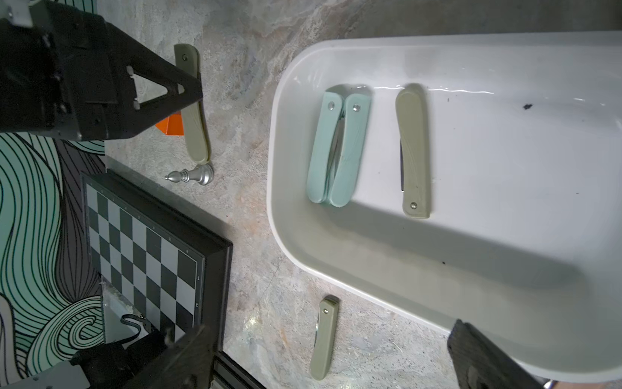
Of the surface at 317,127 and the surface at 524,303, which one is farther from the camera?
The more distant is the surface at 317,127.
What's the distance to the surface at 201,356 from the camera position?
3.7 inches or so.
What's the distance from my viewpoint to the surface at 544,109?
Looks like 6.3 inches.
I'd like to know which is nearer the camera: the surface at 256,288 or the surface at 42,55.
Should be the surface at 42,55.
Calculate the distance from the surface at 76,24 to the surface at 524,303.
Approximately 13.1 inches.
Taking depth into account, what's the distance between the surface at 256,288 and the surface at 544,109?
13.1 inches
